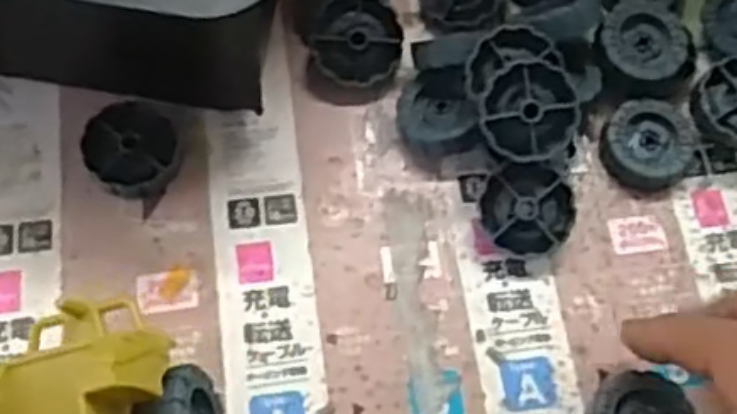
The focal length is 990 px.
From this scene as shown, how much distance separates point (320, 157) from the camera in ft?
1.363

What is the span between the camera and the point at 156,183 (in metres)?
0.399

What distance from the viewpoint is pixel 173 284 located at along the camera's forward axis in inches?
15.30

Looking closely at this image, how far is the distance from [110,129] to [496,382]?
0.600ft

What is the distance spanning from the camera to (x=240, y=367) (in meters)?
0.379

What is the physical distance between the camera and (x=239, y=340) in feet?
1.255

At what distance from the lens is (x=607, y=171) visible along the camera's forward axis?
0.415m

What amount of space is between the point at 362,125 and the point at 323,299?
0.080 meters

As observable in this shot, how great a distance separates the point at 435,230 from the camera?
40.5 cm

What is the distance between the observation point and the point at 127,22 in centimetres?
41.7

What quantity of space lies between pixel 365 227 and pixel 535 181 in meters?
0.071

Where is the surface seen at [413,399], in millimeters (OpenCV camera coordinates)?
(17, 72, 375)

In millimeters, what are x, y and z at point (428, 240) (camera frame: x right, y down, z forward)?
(25, 14, 403)

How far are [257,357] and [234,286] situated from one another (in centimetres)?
3.0

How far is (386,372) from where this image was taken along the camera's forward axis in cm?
37.9

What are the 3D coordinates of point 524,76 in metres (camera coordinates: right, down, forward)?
(0.060, -0.050, 0.378)

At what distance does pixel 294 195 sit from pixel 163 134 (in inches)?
2.28

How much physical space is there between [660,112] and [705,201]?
0.140 ft
